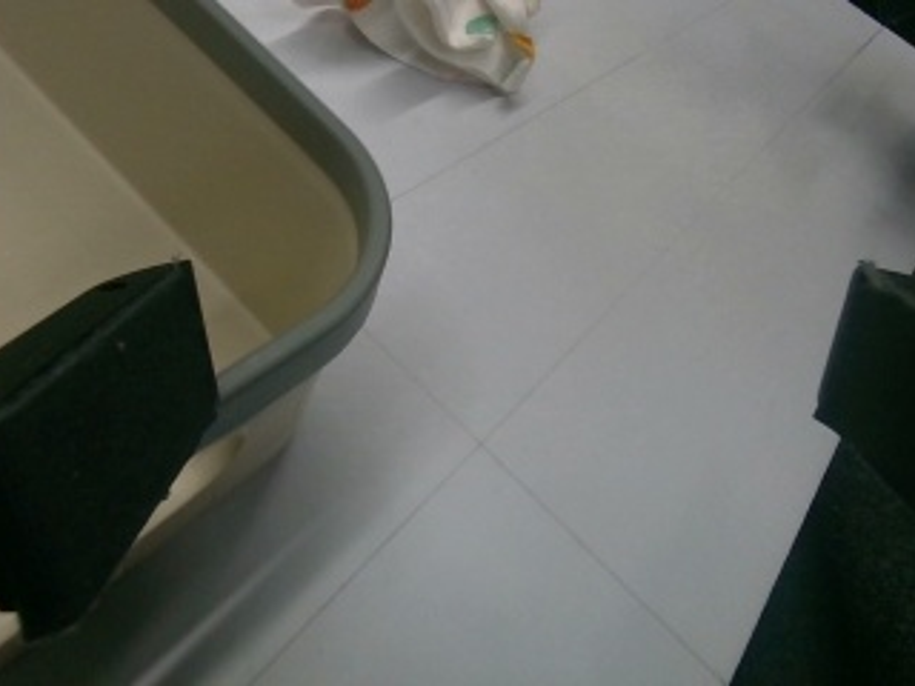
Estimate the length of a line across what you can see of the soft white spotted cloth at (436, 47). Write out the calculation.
Physical size ≈ 7.1 cm
Endpoints: (378, 47), (533, 47)
Apparent size = 533 - 378 = 155 px
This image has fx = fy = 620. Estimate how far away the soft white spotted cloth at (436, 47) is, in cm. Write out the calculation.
Depth = focal length * physical size / apparent size = 620 * 7.1 / 155 = 28.4 cm
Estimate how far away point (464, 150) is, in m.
0.278
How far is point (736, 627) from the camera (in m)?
0.202
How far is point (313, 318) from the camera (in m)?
0.109
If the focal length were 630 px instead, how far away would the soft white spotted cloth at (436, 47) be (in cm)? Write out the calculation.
Depth = focal length * physical size / apparent size = 630 * 7.1 / 155 = 28.9 cm
